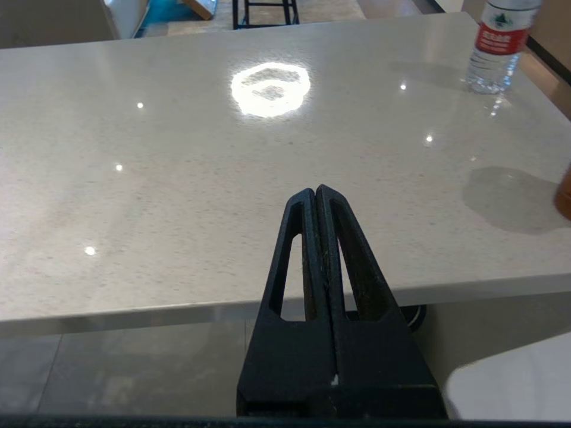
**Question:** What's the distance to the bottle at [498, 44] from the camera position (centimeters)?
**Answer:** The camera is separated from the bottle at [498, 44] by 50.0 centimeters.

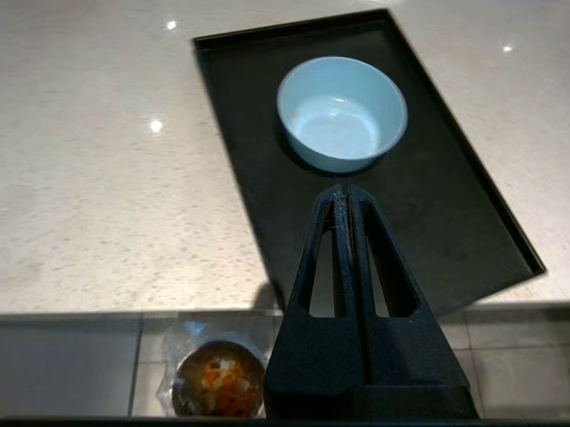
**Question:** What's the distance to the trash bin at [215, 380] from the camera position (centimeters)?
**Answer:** The camera is separated from the trash bin at [215, 380] by 82.3 centimeters.

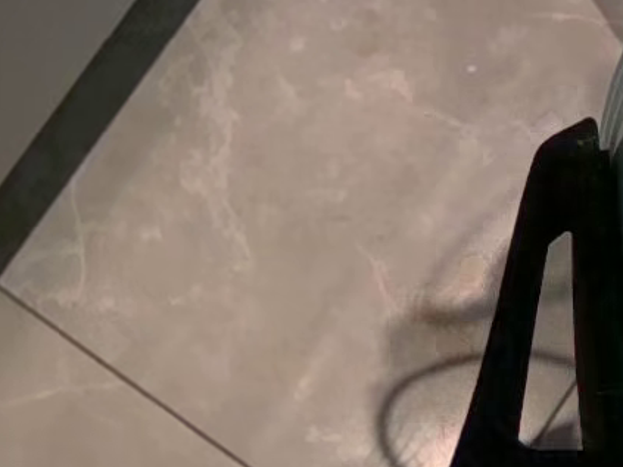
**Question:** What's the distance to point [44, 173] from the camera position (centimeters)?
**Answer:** The camera is separated from point [44, 173] by 74.9 centimeters.

